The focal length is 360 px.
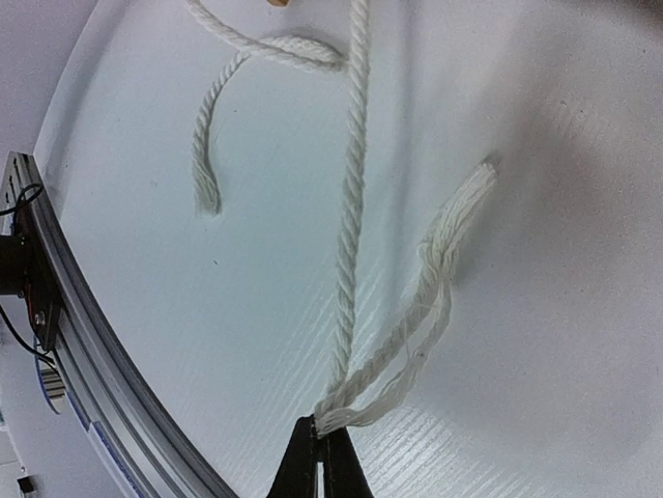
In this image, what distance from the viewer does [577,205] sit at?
0.10 m

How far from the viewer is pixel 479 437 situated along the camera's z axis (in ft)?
0.36

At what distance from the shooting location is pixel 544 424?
99 mm

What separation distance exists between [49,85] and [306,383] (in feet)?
1.64

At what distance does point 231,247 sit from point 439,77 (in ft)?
0.39

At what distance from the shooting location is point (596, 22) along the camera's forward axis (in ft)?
0.30

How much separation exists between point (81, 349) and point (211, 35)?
25.0cm

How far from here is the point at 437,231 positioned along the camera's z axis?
4.74 inches

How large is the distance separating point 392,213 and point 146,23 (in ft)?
0.90

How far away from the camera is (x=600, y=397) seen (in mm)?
90

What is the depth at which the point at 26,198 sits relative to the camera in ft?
1.08

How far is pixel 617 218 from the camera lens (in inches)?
3.59

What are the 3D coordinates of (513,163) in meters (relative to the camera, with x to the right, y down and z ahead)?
(0.066, -0.030, 0.110)

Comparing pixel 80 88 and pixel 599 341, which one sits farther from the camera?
pixel 80 88

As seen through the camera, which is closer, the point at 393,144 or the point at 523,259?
the point at 523,259

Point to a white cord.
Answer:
[353, 208]

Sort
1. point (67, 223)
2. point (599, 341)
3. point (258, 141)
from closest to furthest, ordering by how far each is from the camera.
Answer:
point (599, 341) < point (258, 141) < point (67, 223)

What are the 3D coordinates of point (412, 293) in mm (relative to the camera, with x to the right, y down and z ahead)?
(32, 16, 126)
